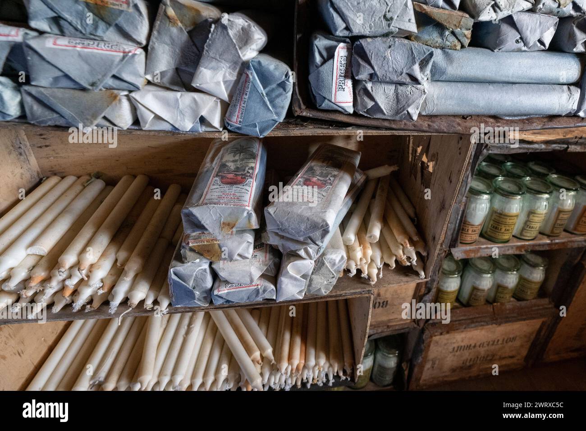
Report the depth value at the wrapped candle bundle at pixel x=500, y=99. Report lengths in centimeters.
57.0 cm
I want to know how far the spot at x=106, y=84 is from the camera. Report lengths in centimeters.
50.5 cm
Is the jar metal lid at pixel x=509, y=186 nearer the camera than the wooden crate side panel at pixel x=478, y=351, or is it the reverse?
The jar metal lid
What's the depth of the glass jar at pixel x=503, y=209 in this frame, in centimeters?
75.4 cm
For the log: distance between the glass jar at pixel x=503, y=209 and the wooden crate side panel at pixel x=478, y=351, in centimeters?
37.8 cm
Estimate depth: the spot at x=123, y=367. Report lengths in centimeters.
75.6 cm
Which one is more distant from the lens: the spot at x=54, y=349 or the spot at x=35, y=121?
The spot at x=54, y=349
